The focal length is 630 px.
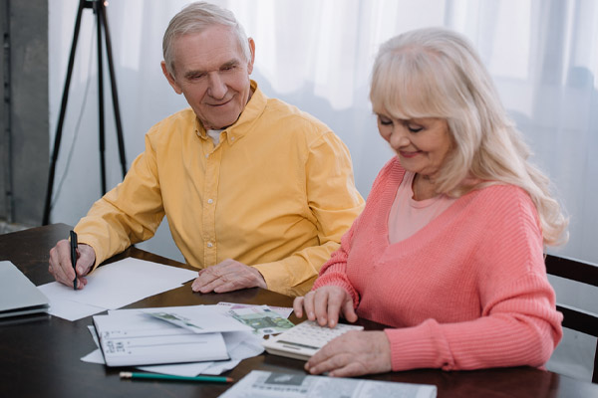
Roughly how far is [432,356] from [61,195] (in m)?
3.54

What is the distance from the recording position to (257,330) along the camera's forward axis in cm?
125

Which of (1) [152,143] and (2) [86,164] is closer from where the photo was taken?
(1) [152,143]

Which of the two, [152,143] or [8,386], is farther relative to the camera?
[152,143]

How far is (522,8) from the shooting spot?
91.4 inches

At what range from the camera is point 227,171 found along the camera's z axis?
1.93 metres

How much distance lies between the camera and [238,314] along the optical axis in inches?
52.8

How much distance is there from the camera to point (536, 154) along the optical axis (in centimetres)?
240

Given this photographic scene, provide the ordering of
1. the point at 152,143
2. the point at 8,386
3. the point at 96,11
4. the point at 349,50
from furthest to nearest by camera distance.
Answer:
the point at 96,11
the point at 349,50
the point at 152,143
the point at 8,386

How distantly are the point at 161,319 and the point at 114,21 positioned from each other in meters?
2.73

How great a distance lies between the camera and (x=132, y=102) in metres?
3.59

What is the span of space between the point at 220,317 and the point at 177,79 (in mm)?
900

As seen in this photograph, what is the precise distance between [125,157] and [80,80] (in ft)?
2.24

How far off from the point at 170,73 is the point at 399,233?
0.94 meters

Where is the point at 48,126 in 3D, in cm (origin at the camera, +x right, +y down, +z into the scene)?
(-165, -47, 411)

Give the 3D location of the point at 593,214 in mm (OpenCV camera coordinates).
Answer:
(1092, 57, 2318)

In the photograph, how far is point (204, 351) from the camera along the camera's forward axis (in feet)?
3.70

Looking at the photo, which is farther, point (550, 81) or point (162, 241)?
point (162, 241)

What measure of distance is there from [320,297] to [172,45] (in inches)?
36.3

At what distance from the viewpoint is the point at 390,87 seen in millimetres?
1236

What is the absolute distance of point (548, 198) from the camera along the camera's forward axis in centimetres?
129

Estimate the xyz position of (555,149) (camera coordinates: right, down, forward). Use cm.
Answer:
(97, -19, 235)

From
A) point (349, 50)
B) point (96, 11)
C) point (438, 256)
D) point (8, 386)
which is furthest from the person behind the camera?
point (96, 11)
